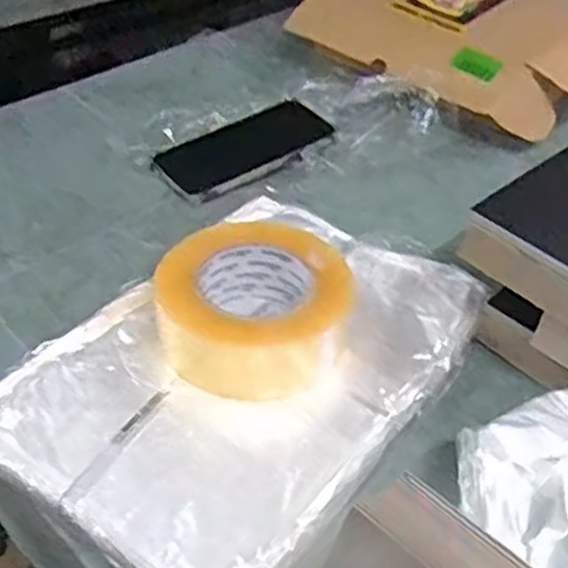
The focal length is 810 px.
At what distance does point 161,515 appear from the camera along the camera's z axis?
1.539 feet

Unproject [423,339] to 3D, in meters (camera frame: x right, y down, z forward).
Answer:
(0.101, 0.040, 0.582)

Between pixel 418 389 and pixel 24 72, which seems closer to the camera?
pixel 418 389

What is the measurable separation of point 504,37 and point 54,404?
23.44 inches

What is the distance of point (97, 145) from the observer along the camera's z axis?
807 mm

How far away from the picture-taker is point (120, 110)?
0.865 meters

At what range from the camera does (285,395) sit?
552 millimetres

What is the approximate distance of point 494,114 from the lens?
0.804 meters

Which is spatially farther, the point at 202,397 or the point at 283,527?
the point at 202,397

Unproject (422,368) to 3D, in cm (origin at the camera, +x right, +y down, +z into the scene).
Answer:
(9.7, 5.9, 56.2)

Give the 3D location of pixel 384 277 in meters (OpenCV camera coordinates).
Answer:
(0.079, -0.005, 0.639)

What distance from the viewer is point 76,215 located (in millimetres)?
731

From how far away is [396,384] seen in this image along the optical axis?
548 millimetres

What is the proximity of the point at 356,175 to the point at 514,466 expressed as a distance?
393 millimetres

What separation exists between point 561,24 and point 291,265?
486 mm

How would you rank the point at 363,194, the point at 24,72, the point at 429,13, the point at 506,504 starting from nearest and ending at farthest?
1. the point at 506,504
2. the point at 363,194
3. the point at 429,13
4. the point at 24,72

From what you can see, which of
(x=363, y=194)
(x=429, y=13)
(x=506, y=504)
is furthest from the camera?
(x=429, y=13)

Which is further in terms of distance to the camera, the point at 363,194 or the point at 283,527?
the point at 363,194

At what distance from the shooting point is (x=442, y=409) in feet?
1.842

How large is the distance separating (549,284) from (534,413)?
0.101 meters

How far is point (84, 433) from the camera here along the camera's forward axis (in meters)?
0.521

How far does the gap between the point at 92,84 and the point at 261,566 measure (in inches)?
24.93

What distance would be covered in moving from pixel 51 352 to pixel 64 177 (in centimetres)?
25.9
